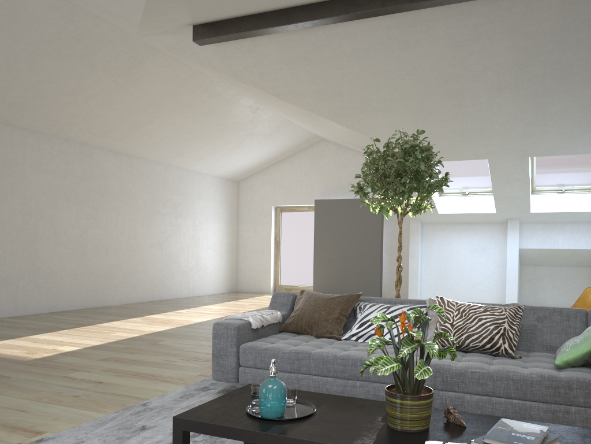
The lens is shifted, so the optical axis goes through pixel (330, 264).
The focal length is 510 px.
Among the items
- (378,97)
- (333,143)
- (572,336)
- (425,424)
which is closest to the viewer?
(425,424)

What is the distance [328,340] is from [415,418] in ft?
5.24

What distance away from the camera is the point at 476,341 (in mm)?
3116

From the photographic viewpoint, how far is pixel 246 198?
506 inches

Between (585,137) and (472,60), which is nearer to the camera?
(472,60)

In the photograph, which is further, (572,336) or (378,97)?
(378,97)

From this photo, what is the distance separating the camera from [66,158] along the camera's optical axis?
8.28 meters

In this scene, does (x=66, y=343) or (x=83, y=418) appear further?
(x=66, y=343)

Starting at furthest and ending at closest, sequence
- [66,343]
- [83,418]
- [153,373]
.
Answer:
[66,343] > [153,373] > [83,418]

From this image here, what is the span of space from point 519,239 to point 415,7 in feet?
18.6

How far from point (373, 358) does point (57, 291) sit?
25.0 ft

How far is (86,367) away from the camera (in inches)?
171

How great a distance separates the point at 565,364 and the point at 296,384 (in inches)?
61.3

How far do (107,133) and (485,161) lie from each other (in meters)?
6.32

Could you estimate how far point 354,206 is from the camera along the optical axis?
11.4 meters

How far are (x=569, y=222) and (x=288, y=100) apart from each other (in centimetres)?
556

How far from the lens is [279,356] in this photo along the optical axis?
3.23m

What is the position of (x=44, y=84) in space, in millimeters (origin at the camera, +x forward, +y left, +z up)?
(6761, 3778, 2378)

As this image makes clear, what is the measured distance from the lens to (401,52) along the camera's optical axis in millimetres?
5989

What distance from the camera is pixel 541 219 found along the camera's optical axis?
937cm

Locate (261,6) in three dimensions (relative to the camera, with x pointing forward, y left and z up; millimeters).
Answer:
(5165, 704, 2597)

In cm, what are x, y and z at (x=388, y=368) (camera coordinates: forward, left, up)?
(191, -21, -39)

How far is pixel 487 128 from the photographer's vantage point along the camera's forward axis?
7.08 metres
